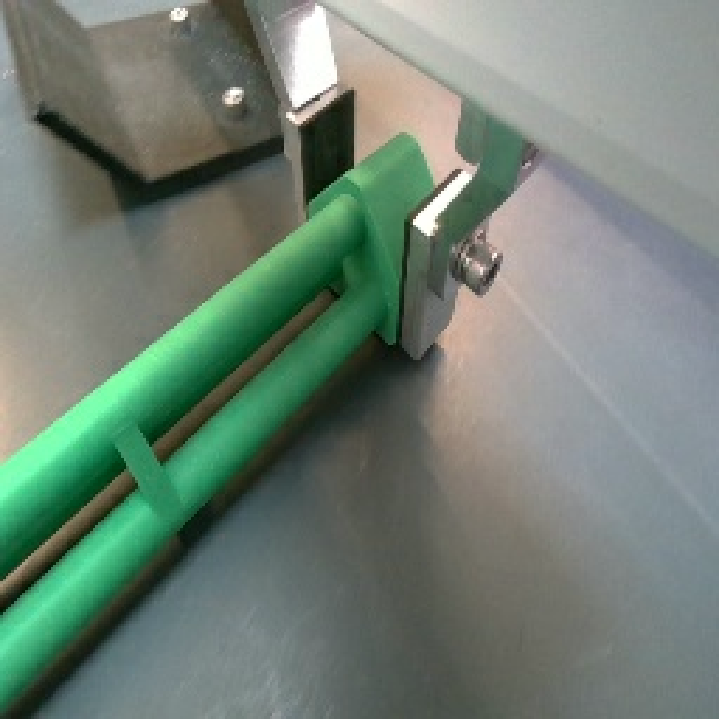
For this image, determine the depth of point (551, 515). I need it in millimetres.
In camera coordinates, point (551, 515) has a depth of 119 mm.
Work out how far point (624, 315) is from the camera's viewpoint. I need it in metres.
The camera is separated from point (624, 315) by 0.157 m.
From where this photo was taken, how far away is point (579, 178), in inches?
Along the camera's viewing axis, point (579, 178) is 7.8 in out.
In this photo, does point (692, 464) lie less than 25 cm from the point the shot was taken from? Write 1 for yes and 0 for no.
1
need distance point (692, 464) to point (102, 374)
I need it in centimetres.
The real-world distance between point (692, 464) and point (102, 374) is approximately 17.9 cm.
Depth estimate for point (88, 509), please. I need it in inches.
The distance between the lens and point (88, 509) is 4.4 in.
